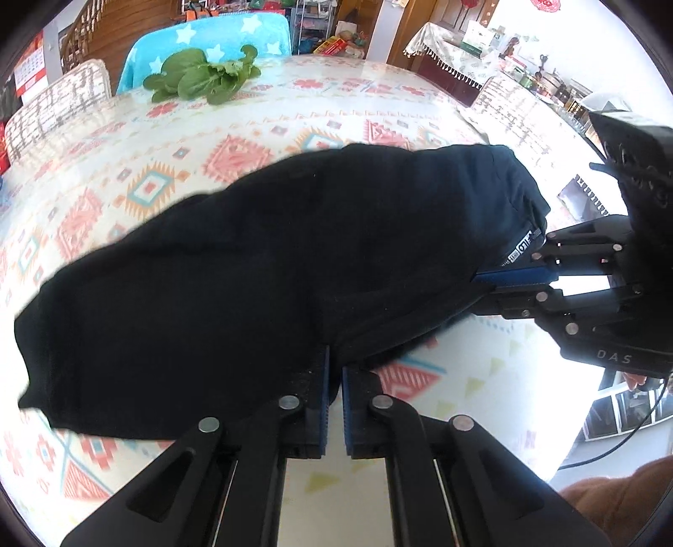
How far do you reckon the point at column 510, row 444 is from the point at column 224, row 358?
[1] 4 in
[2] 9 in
[2] 9 in
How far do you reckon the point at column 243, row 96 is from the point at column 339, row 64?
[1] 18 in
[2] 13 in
[2] 13 in
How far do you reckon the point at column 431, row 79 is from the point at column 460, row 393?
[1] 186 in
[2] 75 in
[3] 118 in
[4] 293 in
[2] 75 in
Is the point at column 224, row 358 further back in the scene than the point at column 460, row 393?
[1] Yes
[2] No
[2] No
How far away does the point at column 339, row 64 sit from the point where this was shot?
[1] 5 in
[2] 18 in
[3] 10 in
[2] 18 in
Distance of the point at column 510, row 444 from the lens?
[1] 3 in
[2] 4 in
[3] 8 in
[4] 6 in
[4] 6 in
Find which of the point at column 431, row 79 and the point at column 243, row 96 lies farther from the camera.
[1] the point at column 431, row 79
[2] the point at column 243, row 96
[1] the point at column 431, row 79
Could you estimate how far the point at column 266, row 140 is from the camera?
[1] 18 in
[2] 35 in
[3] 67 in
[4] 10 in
[4] 10 in
